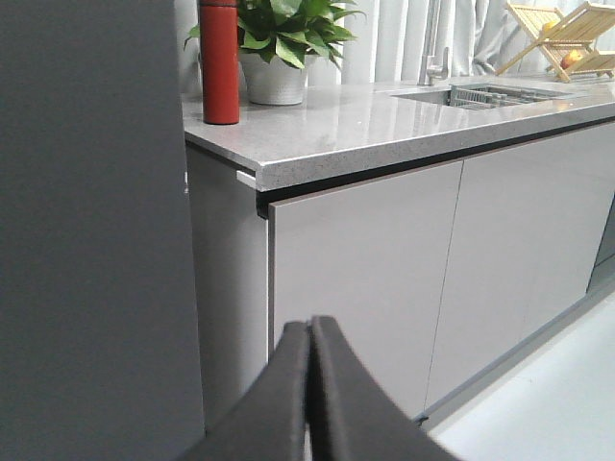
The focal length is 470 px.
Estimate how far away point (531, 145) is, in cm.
118.2
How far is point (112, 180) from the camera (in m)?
0.471
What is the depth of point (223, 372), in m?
0.969
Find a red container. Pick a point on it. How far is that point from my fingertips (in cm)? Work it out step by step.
Where the fingertips would meet: pixel (314, 347), depth ≈ 11.7 cm
Red container: pixel (225, 82), depth ≈ 86.4 cm
Ahead = object depth - fingertip depth = 86.4 - 11.7 = 74.7 cm
Right of the fingertips ≈ -15.8 cm
Down from the fingertips ≈ -28.5 cm
Total distance = sqrt(ahead^2 + right^2 + down^2) = sqrt(74.7^2 + (-15.8)^2 + (-28.5)^2) = 81.5 cm
